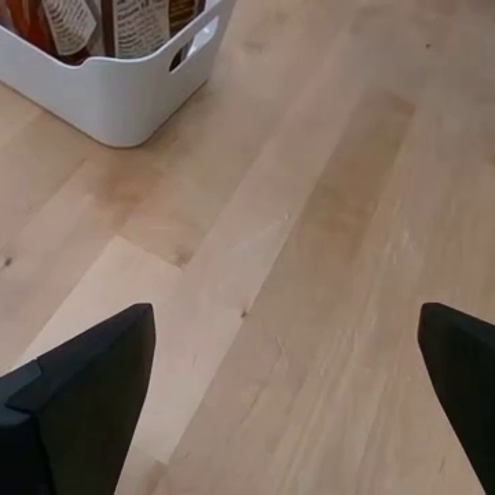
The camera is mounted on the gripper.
Give the horizontal offset in the image from the fingertips to the white tray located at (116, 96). Give it in cm. Round it.
Answer:
left by 8
In the camera's picture, would you move the gripper up or down to point at the white tray?
Answer:
up
Question for the scene: gripper goes 10 centimetres ahead in its facing direction — is the white tray still beyond it?
Answer:
Yes
